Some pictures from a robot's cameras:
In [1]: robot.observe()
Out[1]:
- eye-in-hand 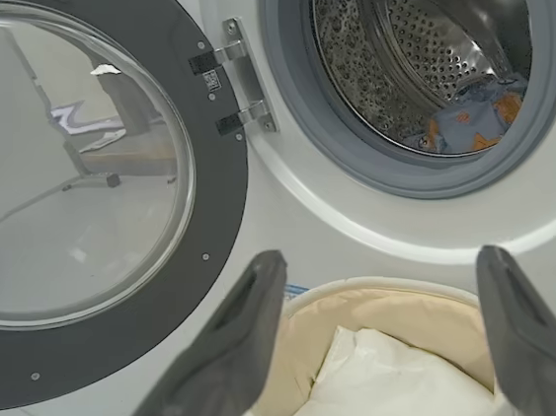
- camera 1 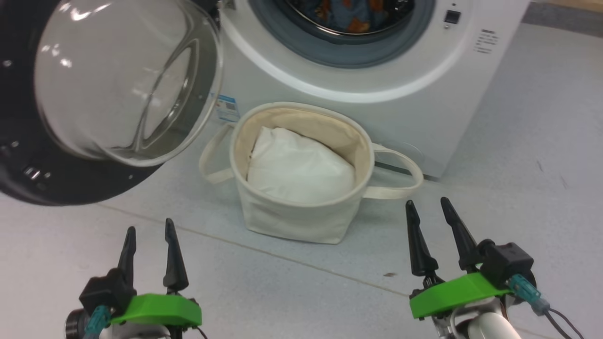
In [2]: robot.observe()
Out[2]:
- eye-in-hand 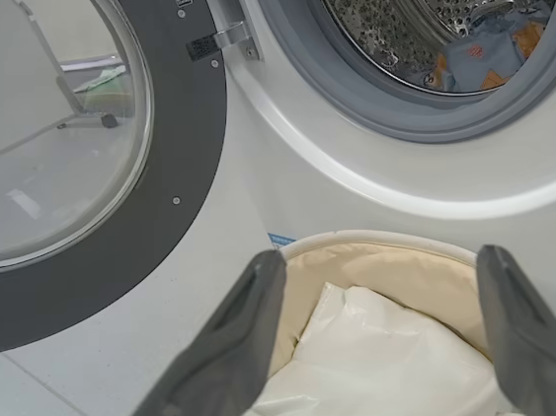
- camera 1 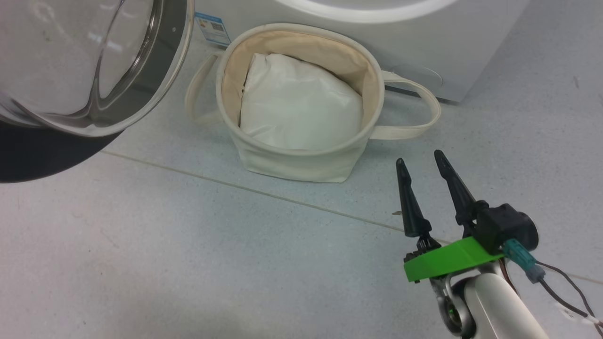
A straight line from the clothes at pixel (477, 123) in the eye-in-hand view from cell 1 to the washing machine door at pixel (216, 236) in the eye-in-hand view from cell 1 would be 362 mm long.
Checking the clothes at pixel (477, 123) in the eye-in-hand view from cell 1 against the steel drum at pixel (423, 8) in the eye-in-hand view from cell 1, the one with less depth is the clothes.
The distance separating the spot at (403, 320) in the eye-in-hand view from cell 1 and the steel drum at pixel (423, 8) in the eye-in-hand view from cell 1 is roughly 520 mm.
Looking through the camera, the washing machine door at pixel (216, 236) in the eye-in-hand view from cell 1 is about 619 mm away.
